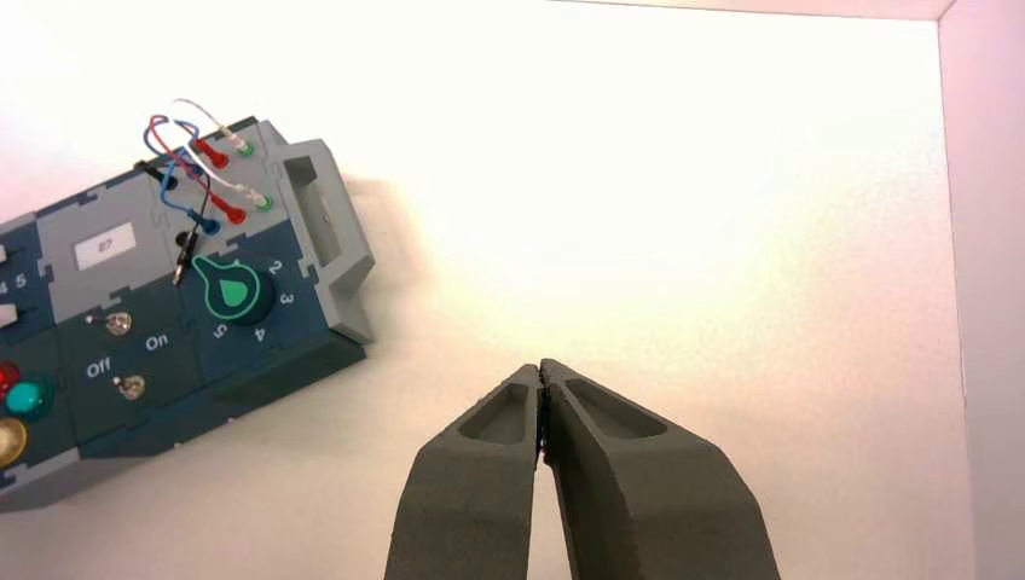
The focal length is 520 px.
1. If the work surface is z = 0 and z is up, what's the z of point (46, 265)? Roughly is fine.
9 centimeters
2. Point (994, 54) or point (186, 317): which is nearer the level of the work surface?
point (994, 54)
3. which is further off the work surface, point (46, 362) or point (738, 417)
point (46, 362)
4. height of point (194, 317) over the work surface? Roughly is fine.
9 centimeters
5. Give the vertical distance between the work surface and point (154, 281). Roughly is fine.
9 centimeters
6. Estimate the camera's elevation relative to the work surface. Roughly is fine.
45 centimeters
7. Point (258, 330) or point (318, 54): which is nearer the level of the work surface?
point (318, 54)
